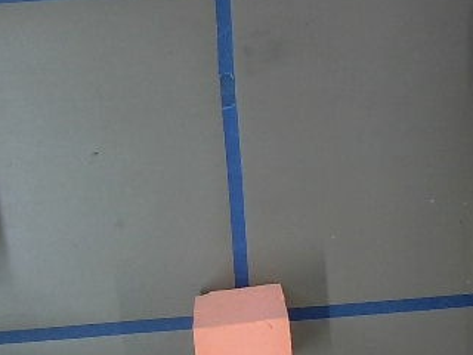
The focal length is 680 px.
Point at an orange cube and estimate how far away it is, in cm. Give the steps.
Pixel: (241, 324)
Edges: (196, 353), (290, 342)
Span in the image = sqrt((290 - 196)^2 + (353 - 342)^2) = 95 px
Actual span: about 6.0 cm
Distance = focal length * actual span / span in the image = 680 * 6.0 / 95 = 42.9 cm
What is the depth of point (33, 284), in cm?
48.6
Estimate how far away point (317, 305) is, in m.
0.50
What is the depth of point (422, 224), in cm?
48.7
